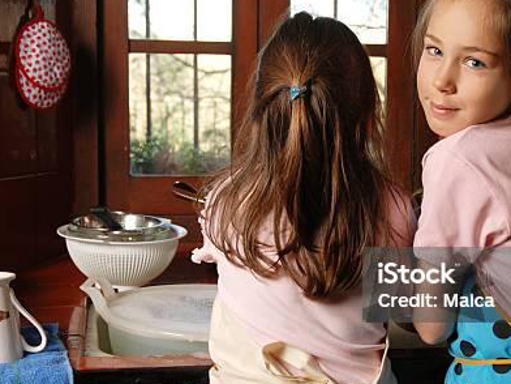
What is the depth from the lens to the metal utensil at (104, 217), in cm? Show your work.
Edges: (96, 207), (118, 230)
True size parallel to the image plane ≈ 6.1 cm
Apparent size = sqrt((118 - 96)^2 + (230 - 207)^2) = 32 px
Focal length ≈ 870 px
Depth = focal length * true size / apparent size = 870 * 6.1 / 32 = 165.8 cm
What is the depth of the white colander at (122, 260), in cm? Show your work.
Edges: (58, 233), (187, 231)
True size parallel to the image plane ≈ 22.9 cm
Apparent size = sqrt((187 - 58)^2 + (233 - 231)^2) = 129 px
Depth = focal length * true size / apparent size = 870 * 22.9 / 129 = 154.4 cm
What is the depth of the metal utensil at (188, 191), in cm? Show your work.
Edges: (172, 187), (205, 199)
True size parallel to the image plane ≈ 7.1 cm
Apparent size = sqrt((205 - 172)^2 + (199 - 187)^2) = 35 px
Depth = focal length * true size / apparent size = 870 * 7.1 / 35 = 176.5 cm
